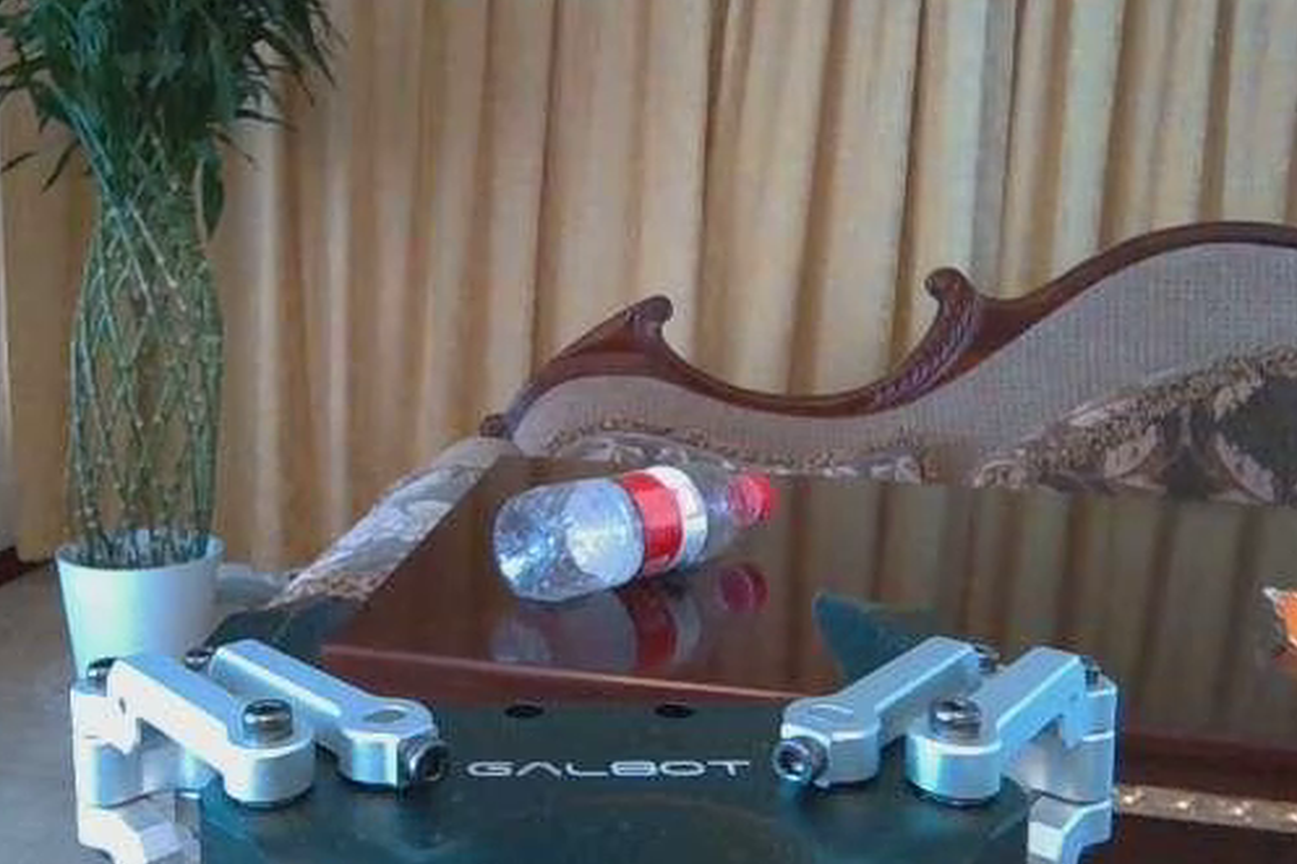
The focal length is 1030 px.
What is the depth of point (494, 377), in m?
2.637
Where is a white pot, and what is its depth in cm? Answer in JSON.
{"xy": [121, 609], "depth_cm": 200.7}
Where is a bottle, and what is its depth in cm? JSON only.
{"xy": [575, 539], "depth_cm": 55.5}
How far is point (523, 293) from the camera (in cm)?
260.4
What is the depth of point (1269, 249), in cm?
185.9
